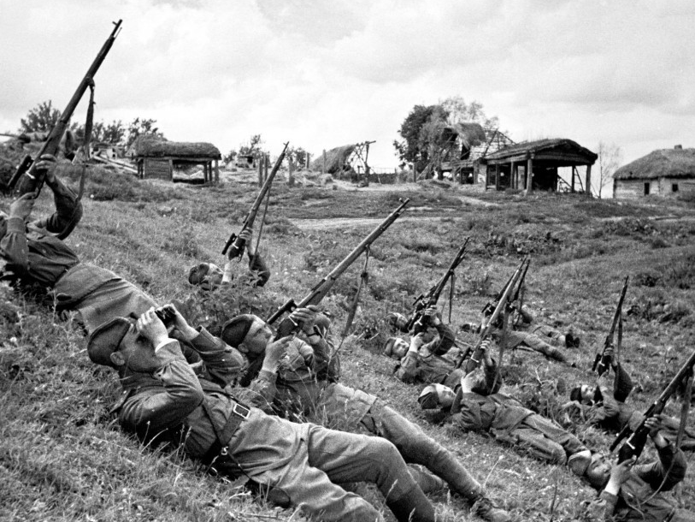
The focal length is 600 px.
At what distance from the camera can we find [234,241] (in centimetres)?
609

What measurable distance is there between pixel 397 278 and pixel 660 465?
697 cm

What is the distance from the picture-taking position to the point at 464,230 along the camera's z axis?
1632 cm

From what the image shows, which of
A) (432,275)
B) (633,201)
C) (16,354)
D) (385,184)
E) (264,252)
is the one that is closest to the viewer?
(16,354)

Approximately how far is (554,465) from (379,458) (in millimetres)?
2854

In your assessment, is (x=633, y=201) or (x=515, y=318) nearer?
(x=515, y=318)

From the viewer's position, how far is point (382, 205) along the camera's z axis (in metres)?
20.7

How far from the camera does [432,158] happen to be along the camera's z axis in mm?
35089

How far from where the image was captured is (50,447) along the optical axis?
9.96ft

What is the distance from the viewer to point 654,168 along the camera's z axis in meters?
29.7

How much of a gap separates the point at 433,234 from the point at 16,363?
13365 millimetres

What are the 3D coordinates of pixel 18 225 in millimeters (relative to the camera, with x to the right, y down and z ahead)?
(-2310, -250, 4210)

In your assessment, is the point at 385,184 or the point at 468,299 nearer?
the point at 468,299

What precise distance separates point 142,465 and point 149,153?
2586 centimetres

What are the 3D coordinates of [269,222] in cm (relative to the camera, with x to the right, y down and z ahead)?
(-191, -94, 1464)

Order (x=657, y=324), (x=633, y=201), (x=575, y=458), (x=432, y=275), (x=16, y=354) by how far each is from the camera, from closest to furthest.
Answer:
(x=16, y=354)
(x=575, y=458)
(x=657, y=324)
(x=432, y=275)
(x=633, y=201)

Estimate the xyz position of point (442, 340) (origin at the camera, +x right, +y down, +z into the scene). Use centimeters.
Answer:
(125, 104, 783)

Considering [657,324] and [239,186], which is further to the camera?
[239,186]

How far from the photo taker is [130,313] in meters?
4.39

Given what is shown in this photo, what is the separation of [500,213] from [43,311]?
15.8m

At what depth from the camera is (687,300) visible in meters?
8.07

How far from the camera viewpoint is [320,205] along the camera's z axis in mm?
21167

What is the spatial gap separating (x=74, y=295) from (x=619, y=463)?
14.3ft
